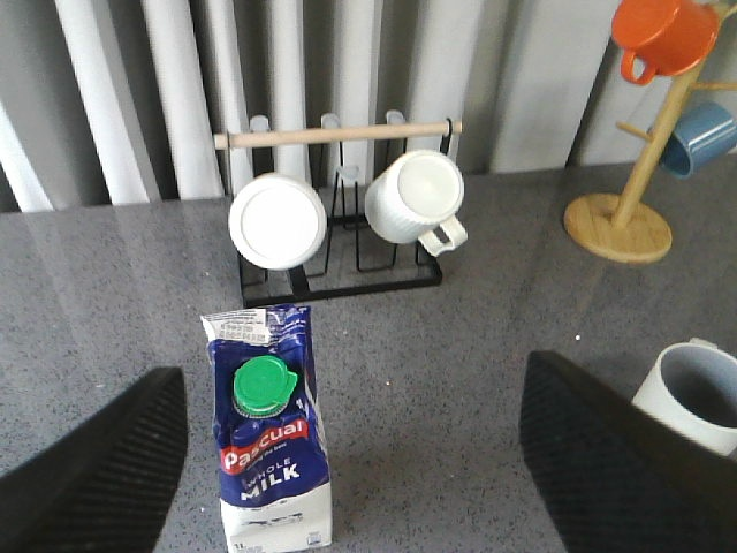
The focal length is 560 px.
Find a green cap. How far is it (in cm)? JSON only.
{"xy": [265, 383], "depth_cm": 31.6}
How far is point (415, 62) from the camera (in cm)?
70.7
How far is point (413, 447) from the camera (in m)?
0.504
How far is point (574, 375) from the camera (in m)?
0.096
